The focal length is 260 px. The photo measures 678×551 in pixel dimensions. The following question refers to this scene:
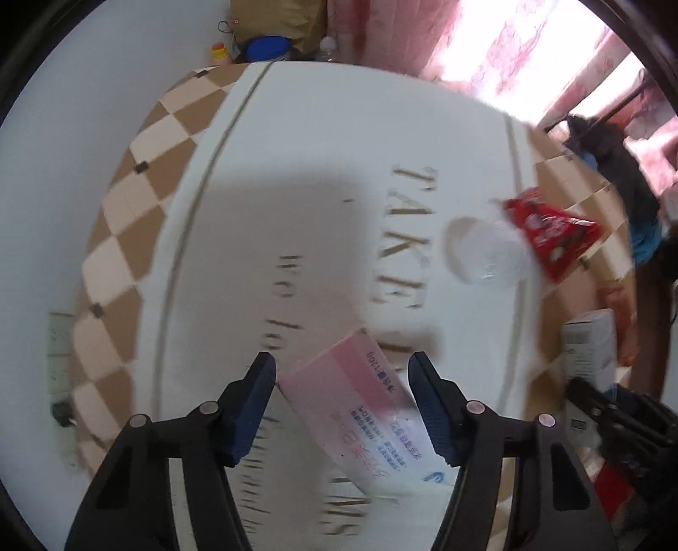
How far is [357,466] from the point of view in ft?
0.404

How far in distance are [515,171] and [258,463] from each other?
267mm

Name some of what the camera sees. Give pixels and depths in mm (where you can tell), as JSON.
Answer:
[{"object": "paper bag", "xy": [280, 17]}, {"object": "red snack wrapper", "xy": [550, 229], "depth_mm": 127}, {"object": "clear plastic lid", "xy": [487, 249]}]

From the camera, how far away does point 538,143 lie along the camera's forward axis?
16.0cm

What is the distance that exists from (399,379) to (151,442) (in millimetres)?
118

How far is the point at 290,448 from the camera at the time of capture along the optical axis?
12.4 cm

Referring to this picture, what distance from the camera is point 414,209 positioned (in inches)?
5.69

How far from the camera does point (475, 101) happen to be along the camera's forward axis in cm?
16.3

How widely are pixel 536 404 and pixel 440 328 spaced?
0.100m

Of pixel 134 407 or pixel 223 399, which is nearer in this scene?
pixel 223 399

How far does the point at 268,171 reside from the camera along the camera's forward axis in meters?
0.146

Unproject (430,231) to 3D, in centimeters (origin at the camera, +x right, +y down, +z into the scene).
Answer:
(5.2, -3.2, 14.3)

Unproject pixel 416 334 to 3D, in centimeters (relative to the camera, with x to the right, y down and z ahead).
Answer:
(4.1, 2.5, 13.5)

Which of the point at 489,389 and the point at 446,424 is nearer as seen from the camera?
the point at 446,424

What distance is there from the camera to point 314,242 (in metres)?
0.140

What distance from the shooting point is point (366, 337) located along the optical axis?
132 millimetres

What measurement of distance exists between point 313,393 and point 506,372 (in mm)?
118

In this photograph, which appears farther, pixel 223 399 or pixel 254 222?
pixel 254 222
